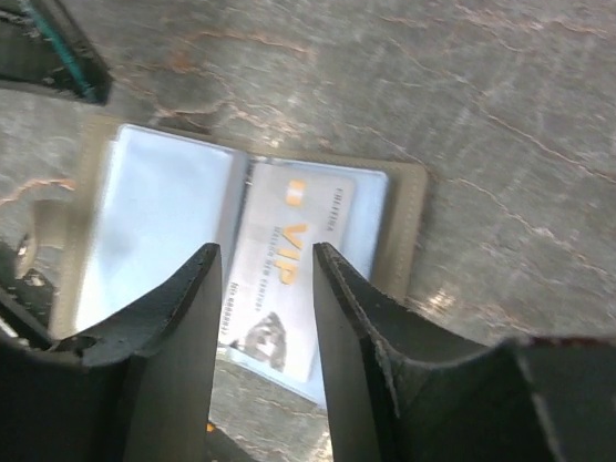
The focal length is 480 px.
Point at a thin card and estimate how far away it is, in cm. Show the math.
Location: (298, 202)
Edge pixels: (261, 361), (305, 170)
Size in pixels = sqrt((305 - 261)^2 + (361 - 170)^2) = 196 px
Actual size ≈ 9.2 cm
Distance from the camera = focal length * actual size / size in pixels = 480 * 9.2 / 196 = 22.5 cm
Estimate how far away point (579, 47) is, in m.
0.200
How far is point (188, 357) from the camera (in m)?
0.084
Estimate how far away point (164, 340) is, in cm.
7.4
